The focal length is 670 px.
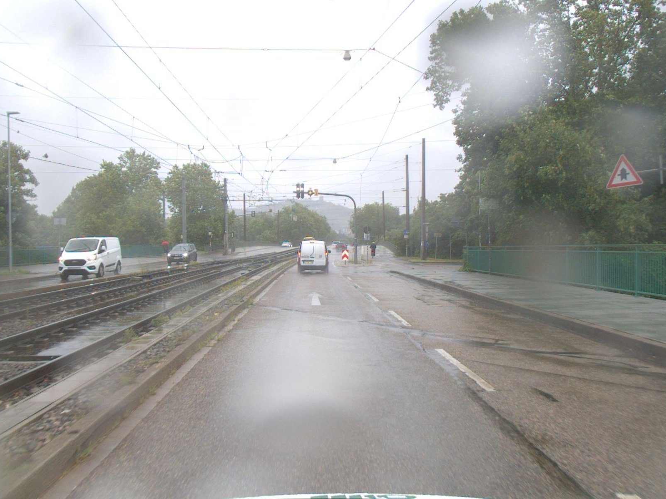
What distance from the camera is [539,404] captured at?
6.62 metres

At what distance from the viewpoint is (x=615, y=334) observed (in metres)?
11.1

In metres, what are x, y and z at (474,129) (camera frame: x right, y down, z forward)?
(7.86, -6.40, 37.43)

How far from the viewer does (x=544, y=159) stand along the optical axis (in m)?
28.4

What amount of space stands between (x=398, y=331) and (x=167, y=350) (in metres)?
4.68

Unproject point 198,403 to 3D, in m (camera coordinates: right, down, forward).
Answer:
(-1.31, 1.44, 6.59)

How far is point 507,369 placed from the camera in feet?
28.0

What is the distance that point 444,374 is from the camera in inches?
318

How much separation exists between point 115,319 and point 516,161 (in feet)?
62.5

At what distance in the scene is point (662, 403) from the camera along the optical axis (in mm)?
6751

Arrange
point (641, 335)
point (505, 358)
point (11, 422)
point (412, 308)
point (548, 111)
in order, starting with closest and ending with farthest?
point (11, 422)
point (505, 358)
point (641, 335)
point (412, 308)
point (548, 111)

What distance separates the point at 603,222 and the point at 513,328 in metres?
16.5

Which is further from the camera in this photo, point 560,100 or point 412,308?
point 560,100

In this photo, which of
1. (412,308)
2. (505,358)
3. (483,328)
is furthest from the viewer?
(412,308)

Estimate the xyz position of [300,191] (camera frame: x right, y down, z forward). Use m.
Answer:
(-2.59, -4.42, 53.75)

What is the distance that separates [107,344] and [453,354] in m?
5.11

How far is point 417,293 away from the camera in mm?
22185

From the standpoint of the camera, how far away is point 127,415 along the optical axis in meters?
5.87

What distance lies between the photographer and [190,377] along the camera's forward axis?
7842 mm

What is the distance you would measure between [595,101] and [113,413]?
117ft

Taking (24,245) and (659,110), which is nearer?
(659,110)

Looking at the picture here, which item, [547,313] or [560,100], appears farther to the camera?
[560,100]

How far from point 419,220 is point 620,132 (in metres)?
39.4
